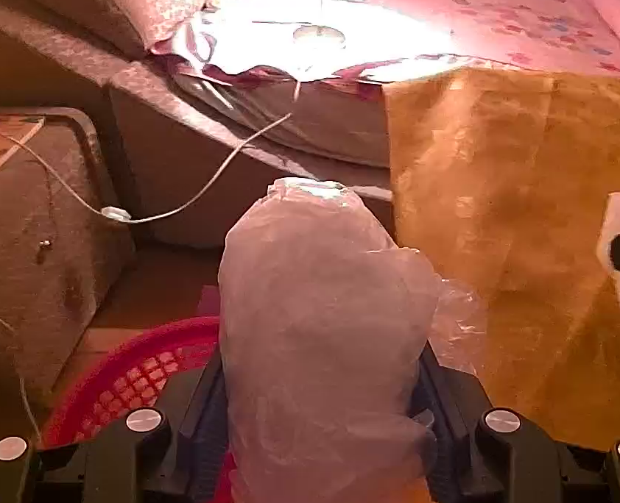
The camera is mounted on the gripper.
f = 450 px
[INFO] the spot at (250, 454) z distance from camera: 96 mm.
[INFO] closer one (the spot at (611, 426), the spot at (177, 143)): The spot at (611, 426).
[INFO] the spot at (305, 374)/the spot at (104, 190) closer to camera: The spot at (305, 374).
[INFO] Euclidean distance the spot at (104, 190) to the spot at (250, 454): 902 mm.
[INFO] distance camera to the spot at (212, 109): 834 mm.
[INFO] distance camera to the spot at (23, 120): 773 mm.
